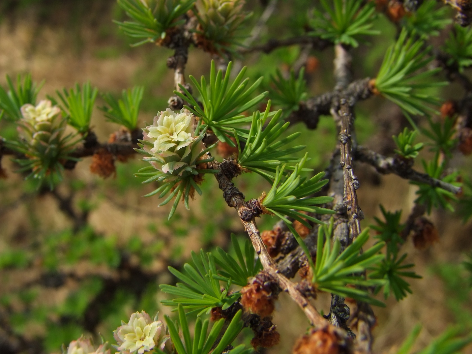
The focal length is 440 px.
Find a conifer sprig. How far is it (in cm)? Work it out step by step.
Position in the image: (210, 277)
Endpoints: (165, 304), (254, 256)
Size in pixels = √((254 - 165)² + (304 - 256)²) = 101 px
Real size ≈ 2.2 cm
Distance from the camera = focal length · real size / size in pixels = 440 · 2.2 / 101 = 9.6 cm
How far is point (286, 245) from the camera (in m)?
0.111
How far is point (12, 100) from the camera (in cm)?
13.4
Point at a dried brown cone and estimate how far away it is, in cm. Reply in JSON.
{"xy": [259, 295], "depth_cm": 8.6}
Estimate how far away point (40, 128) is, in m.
0.125
